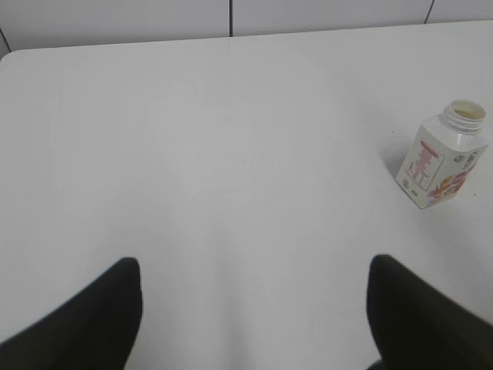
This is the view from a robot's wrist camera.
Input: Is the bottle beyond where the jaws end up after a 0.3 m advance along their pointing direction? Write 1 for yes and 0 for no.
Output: 0
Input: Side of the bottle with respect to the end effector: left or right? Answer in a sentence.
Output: To center on the bottle, the arm must translate right.
